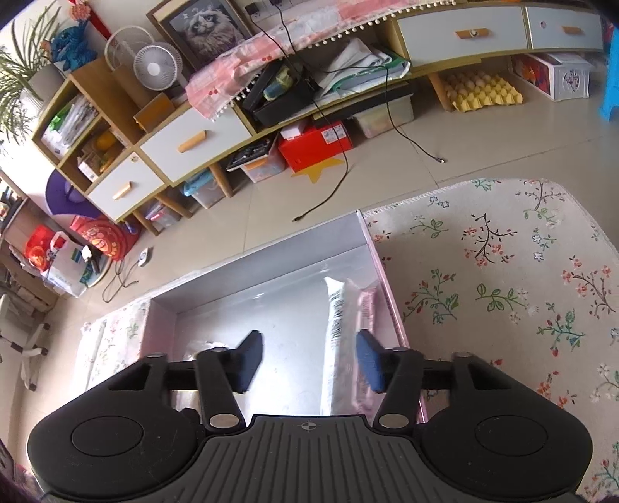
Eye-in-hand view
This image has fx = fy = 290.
> What's the camera depth reading for the point at [481, 211] (metres)? Digits only.
0.236
> Compared with the point at [507, 450], is the point at [494, 329] farther from the camera?
Yep.
> What distance is there between the point at [426, 190] and the point at [494, 329] (metres)? Digits only.
0.597
> Give me the depth of the point at [127, 242]. I need it in metres. Digits only.
1.268
> Looking at this photo, what's the depth of the point at [282, 334] (metres)? Digits only.
0.258
